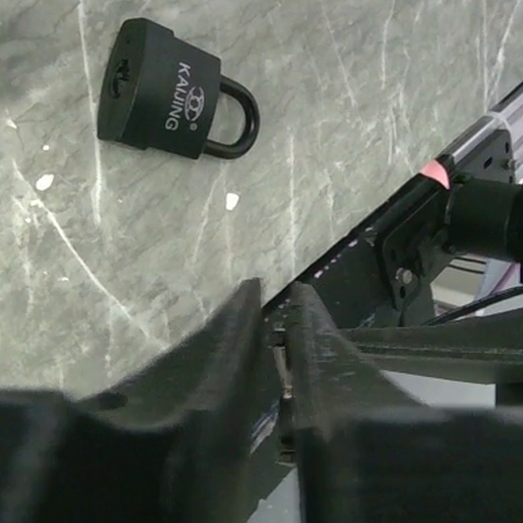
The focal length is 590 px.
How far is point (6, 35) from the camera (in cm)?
24.0
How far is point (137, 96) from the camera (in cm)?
25.3
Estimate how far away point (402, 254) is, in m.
0.449
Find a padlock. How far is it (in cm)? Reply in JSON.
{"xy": [176, 106], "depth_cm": 27.0}
